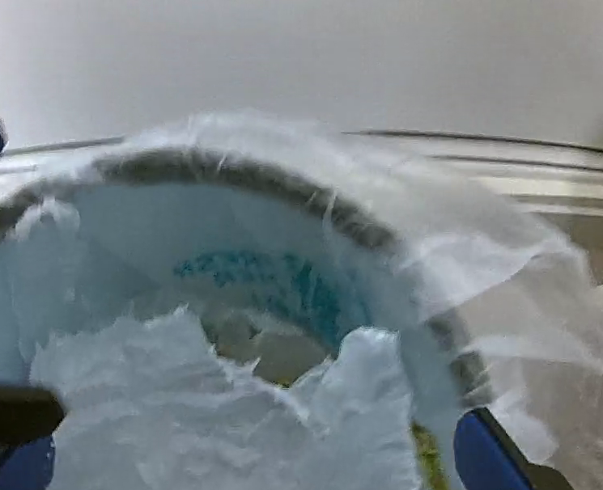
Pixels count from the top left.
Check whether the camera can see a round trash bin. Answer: yes
